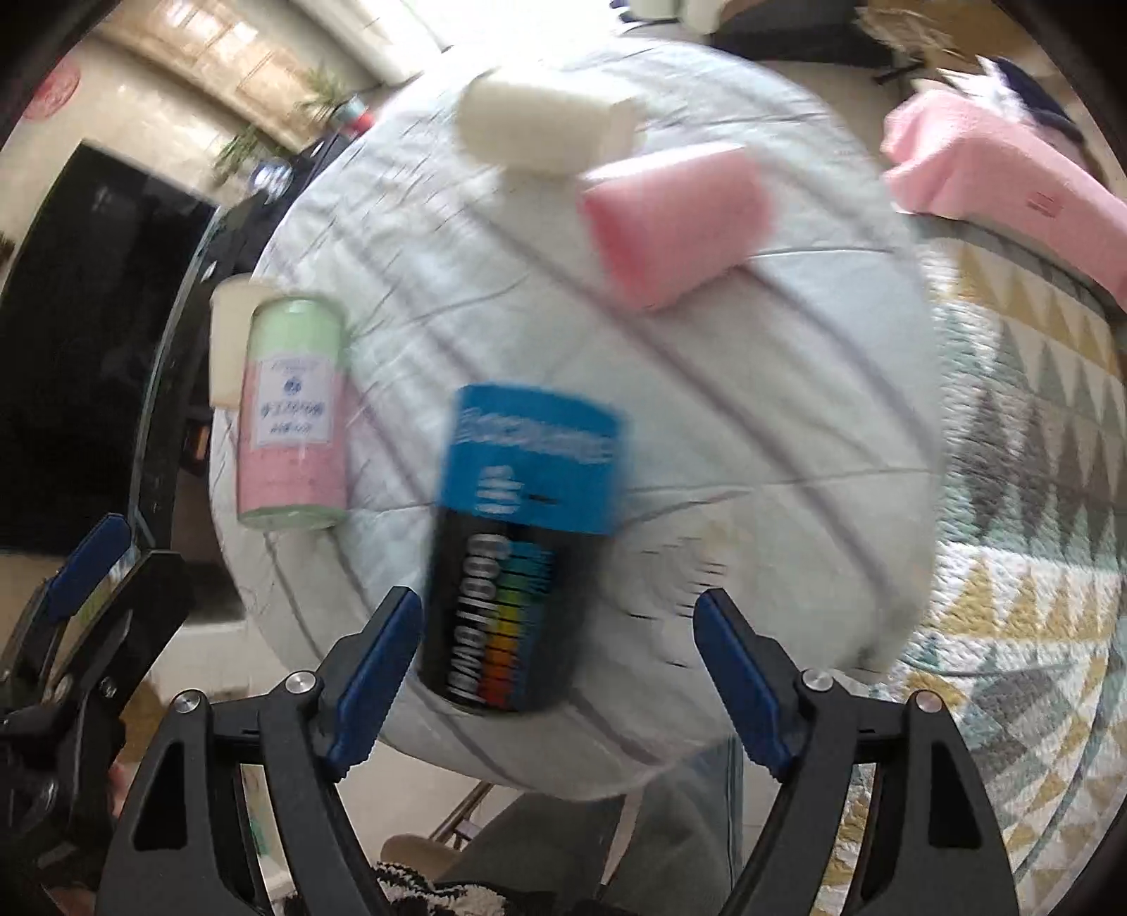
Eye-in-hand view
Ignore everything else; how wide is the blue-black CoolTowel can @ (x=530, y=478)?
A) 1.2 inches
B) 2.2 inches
B
